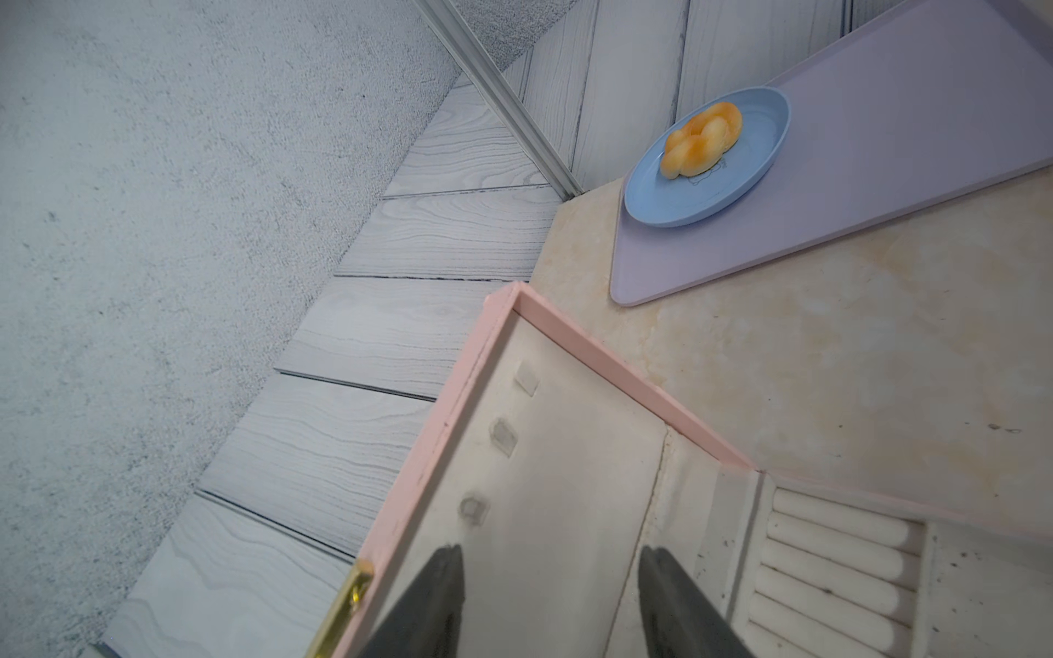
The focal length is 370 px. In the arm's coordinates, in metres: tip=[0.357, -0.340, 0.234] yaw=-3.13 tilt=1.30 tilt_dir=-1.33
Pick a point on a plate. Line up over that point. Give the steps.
Plate: pixel (757, 165)
Going straight down, the gripper lands at: (765, 641)
Offset right in the picture ≈ 0.145 m (measured in the arm's xy plane; from this camera angle, the point appears left of the landing spot)
Offset up in the picture ≈ 0.369 m
Picture right, in the arm's axes = (cos(yaw), sin(yaw)) = (cos(-3.13), sin(-3.13)) = (-1.000, -0.012)
Picture up, in the arm's axes = (-sin(yaw), cos(yaw)) = (0.012, -1.000)
Move = offset right * picture right + offset up * picture up = 0.145 * (-1.000, -0.012) + 0.369 * (0.012, -1.000) = (-0.141, -0.371) m
Target = tip + move = (0.357, -0.340) + (-0.141, -0.371) = (0.216, -0.711) m
Length of the move = sqrt((-0.141)^2 + (-0.371)^2) = 0.397 m
Lined up before moving (within 0.02 m)? 0.397 >= 0.02, so no
